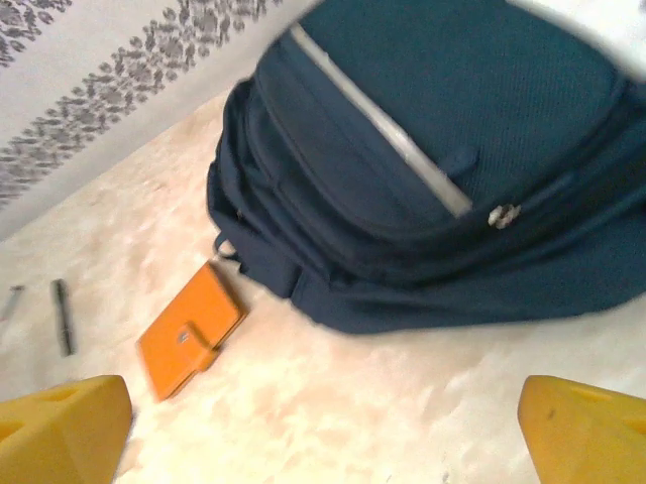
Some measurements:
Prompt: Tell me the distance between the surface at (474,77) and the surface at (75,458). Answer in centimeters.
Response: 25.1cm

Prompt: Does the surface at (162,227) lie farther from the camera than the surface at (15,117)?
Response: no

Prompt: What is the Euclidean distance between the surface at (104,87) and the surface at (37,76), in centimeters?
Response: 8.0cm

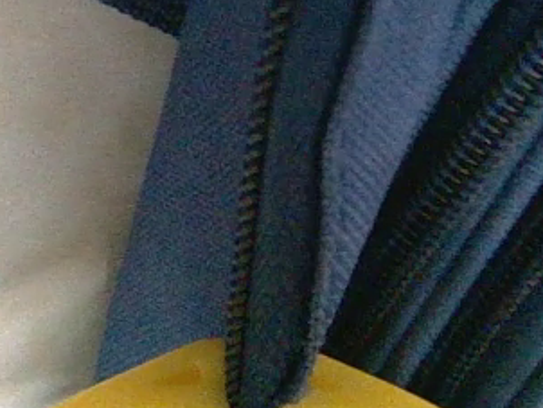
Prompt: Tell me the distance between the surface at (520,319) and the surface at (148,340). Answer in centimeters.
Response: 5.6cm

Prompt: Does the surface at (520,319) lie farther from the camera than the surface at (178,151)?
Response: yes

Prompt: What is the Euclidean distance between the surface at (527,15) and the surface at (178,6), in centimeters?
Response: 4.6cm

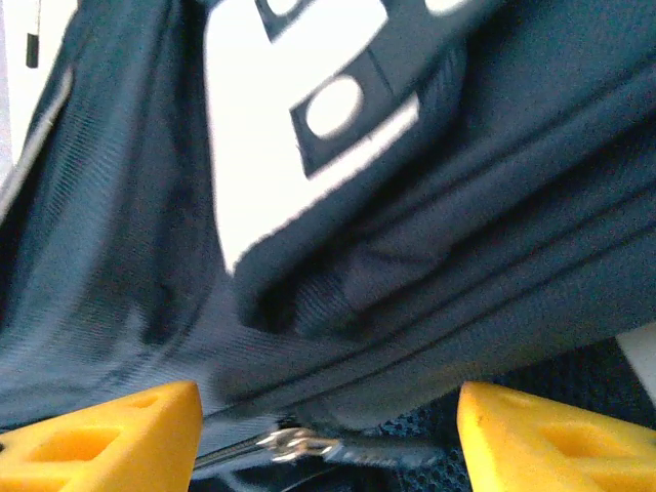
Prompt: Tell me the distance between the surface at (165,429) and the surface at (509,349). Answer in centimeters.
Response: 7.5cm

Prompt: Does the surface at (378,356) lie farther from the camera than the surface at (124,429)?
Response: yes

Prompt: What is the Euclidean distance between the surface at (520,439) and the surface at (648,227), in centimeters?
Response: 4.8cm

